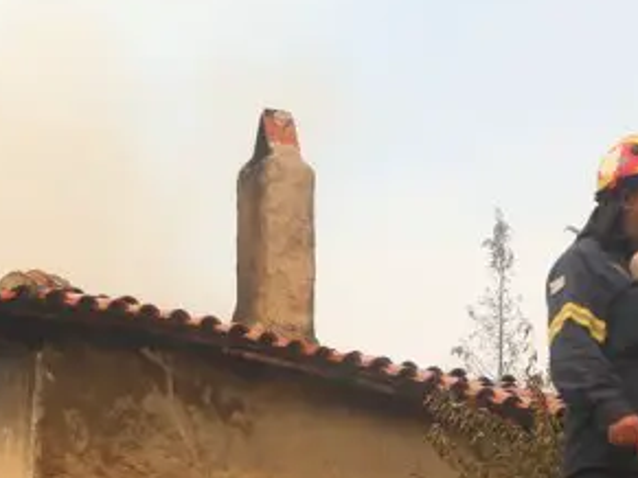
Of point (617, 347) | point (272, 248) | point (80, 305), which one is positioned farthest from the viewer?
point (272, 248)

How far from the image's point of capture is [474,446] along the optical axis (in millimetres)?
10050

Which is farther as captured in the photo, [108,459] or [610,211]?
[108,459]

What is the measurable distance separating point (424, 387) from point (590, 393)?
6.30m

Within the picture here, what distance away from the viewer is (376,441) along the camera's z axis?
12.2 metres

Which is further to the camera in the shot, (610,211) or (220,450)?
(220,450)

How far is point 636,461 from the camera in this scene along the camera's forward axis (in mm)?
5759

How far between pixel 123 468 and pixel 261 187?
13.8 ft

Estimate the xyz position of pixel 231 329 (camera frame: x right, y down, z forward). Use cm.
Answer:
(-61, 63, 1149)

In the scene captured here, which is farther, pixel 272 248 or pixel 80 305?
pixel 272 248

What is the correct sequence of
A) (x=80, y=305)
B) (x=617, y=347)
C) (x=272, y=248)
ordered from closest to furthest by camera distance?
(x=617, y=347) < (x=80, y=305) < (x=272, y=248)

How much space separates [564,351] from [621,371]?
0.76 ft

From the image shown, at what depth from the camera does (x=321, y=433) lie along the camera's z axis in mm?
12053

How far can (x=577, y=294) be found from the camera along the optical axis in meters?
6.08

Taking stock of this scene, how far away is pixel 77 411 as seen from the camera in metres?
11.3

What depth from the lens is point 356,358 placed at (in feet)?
39.1

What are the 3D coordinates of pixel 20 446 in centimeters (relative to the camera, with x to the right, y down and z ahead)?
(-203, 141, 1136)

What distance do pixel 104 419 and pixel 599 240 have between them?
19.2 feet

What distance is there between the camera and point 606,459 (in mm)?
5788

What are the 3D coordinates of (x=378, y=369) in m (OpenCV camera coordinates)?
(0.43, 0.95, 11.98)

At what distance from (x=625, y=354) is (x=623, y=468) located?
46cm

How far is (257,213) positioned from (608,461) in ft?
30.1

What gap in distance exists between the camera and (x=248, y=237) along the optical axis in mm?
14781
